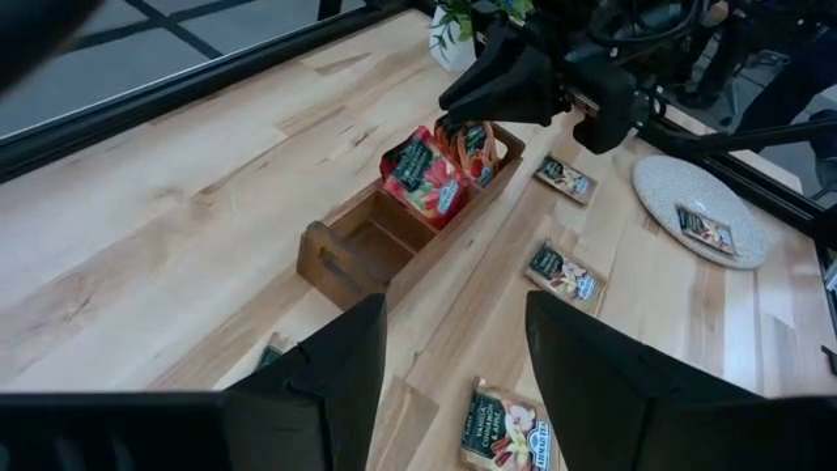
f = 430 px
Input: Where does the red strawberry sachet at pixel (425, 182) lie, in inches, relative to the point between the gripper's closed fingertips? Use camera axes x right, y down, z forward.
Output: (-0.3, -2.7, 10.0)
